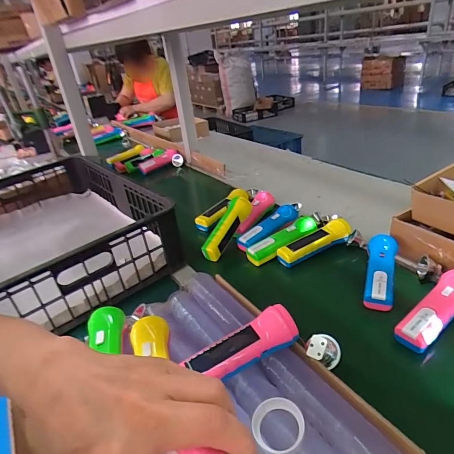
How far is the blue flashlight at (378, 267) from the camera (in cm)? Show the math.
Opposite edges: (383, 233), (377, 310)
Actual span ~ 13.3 cm
Span in the image = sqrt((383 - 377)**2 + (310 - 233)**2) = 77 px
Focal length ~ 340 px
Depth = focal length * actual span / span in the image = 340 * 13.3 / 77 = 58.7 cm
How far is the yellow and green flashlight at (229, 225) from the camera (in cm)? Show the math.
Opposite edges: (246, 198), (206, 259)
Actual span ~ 15.8 cm
Span in the image = sqrt((246 - 206)**2 + (259 - 198)**2) = 73 px
Depth = focal length * actual span / span in the image = 340 * 15.8 / 73 = 73.6 cm
